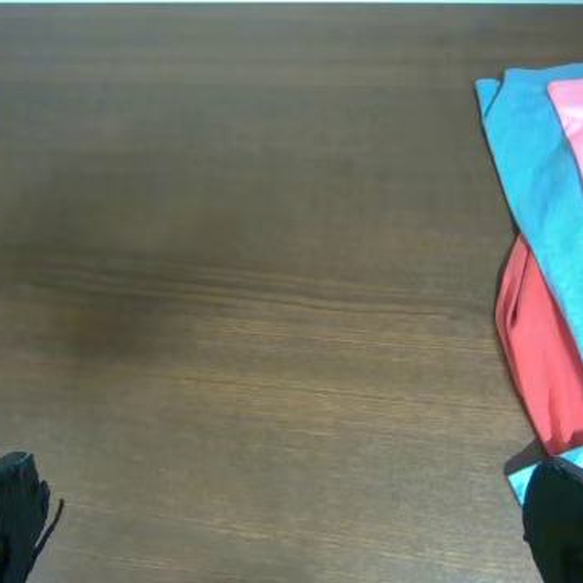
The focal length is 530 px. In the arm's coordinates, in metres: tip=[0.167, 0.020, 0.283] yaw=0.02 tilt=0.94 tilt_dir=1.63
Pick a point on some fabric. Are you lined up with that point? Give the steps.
Fabric: pixel (553, 382)
Spot straight below the gripper: (309, 557)
Error right in the image ≈ 0.181 m
Error up in the image ≈ 0.115 m
Image right, in the arm's axes = (cos(yaw), sin(yaw)) = (cos(0.02), sin(0.02)) = (1.000, 0.020)
Image up, in the arm's axes = (-sin(yaw), cos(yaw)) = (-0.020, 1.000)
Move = error right × image right + error up × image up = 0.181 × (1.000, 0.020) + 0.115 × (-0.020, 1.000) = (0.179, 0.119) m
Target = tip + move = (0.167, 0.020) + (0.179, 0.119) = (0.346, 0.139) m
Length of the move = √(0.179² + 0.119²) = 0.215 m
Lined up (within 0.02 m)? 0.215 ≥ 0.02, so no
